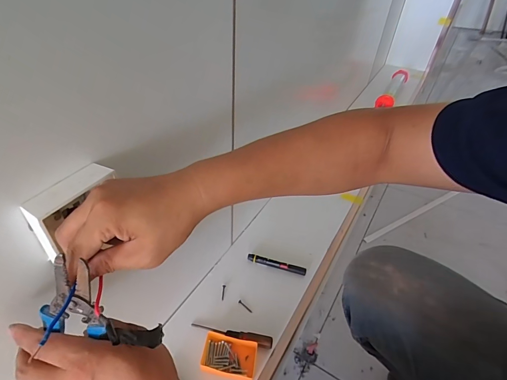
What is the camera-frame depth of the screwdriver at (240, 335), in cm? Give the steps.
Opposite edges: (191, 323), (272, 344)
Actual span parallel to the image plane ≈ 15.8 cm
Span in pixels = sqrt((272 - 191)^2 + (344 - 323)^2) = 84 px
Focal length ≈ 310 px
Distance = focal length * actual span / span in pixels = 310 * 15.8 / 84 = 58.3 cm
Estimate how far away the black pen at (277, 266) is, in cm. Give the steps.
Opposite edges: (247, 256), (306, 272)
Actual span parallel to the image plane ≈ 14.0 cm
Span in pixels = sqrt((306 - 247)^2 + (272 - 256)^2) = 61 px
Distance = focal length * actual span / span in pixels = 310 * 14.0 / 61 = 71.1 cm
